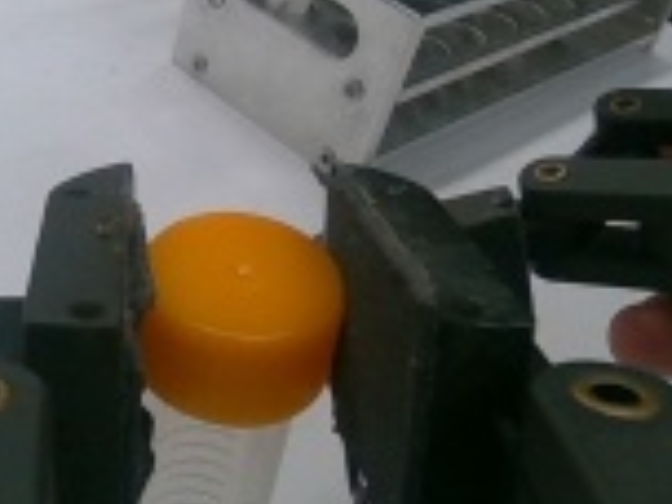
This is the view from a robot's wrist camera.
Distance of the surface at (x=364, y=55) from the lens? Use a full sentence. The distance between the lens and the surface at (x=364, y=55) is 13.2 inches.
distance camera the surface at (x=28, y=42)
Use a full sentence. The camera depth at the surface at (x=28, y=42) is 15.0 inches.
Does the surface at (x=227, y=143) lie beyond 10 inches of the camera? (yes/no) yes
Work out how far the surface at (x=28, y=42) is from the surface at (x=364, y=55). Use a full sentence. Between the surface at (x=28, y=42) and the surface at (x=364, y=55), the distance is 5.7 inches.
Please determine how far apart the surface at (x=263, y=298) and the surface at (x=630, y=165) are. Use a full sentence. Between the surface at (x=263, y=298) and the surface at (x=630, y=165), the distance is 3.6 inches.
The surface at (x=630, y=165) and the surface at (x=24, y=201): which one is nearer to the camera? Use a full sentence. Looking at the surface at (x=630, y=165) and the surface at (x=24, y=201), the camera sits closer to the surface at (x=630, y=165).
How far from the camera would you say the surface at (x=448, y=161) is? Use a full sentence. The distance from the camera to the surface at (x=448, y=161) is 15.5 inches.
